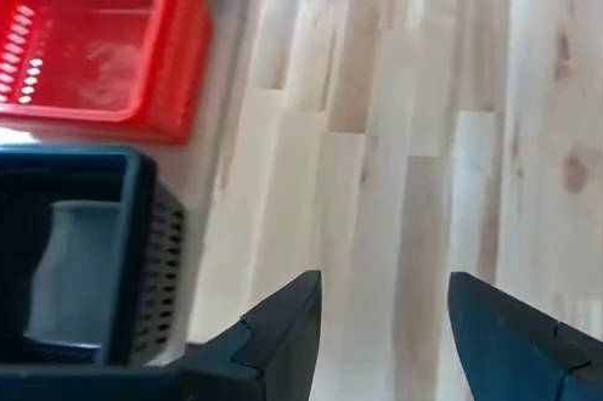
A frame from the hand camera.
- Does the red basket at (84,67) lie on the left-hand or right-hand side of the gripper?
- Left
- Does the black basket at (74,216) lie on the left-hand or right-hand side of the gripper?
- Left
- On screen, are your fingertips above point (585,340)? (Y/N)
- Y
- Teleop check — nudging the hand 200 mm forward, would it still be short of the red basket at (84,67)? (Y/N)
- Y
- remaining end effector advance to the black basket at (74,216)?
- 13.0 cm
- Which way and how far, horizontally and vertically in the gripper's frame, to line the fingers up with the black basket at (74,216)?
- Left: 18.4 cm, then down: 2.3 cm
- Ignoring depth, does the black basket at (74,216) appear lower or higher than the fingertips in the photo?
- Higher
